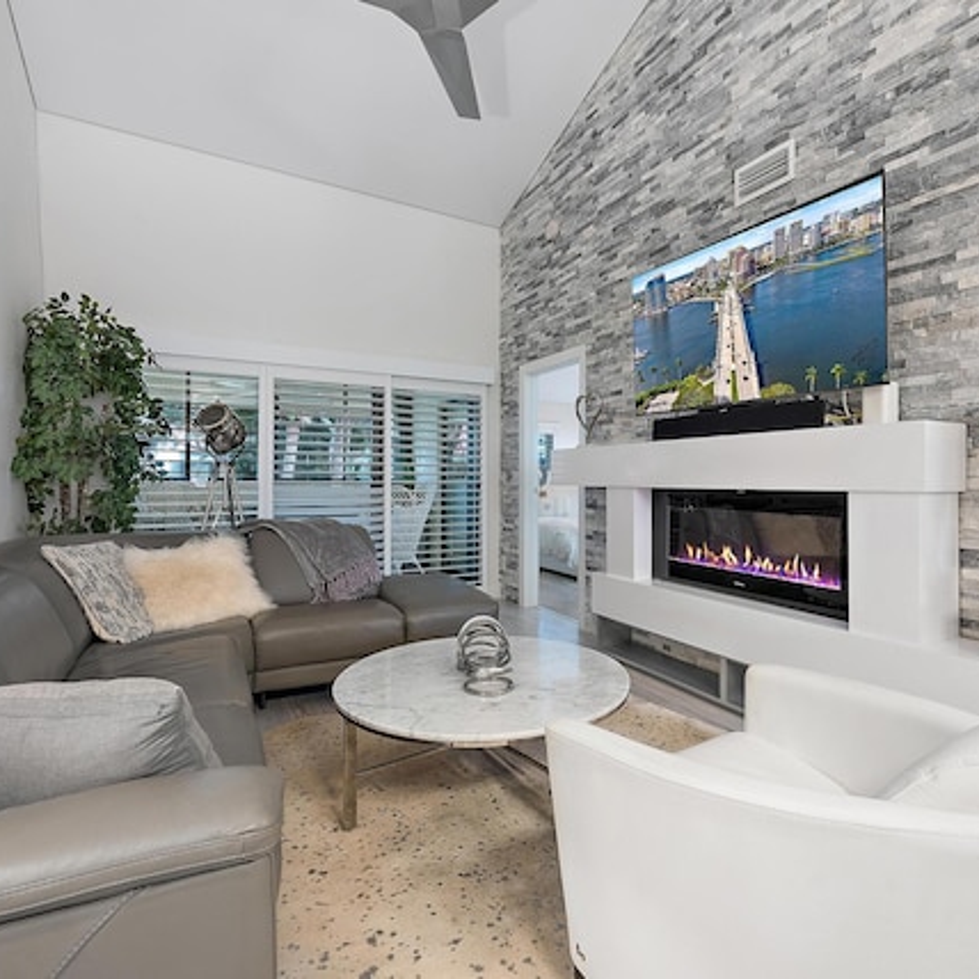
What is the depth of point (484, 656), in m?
1.814
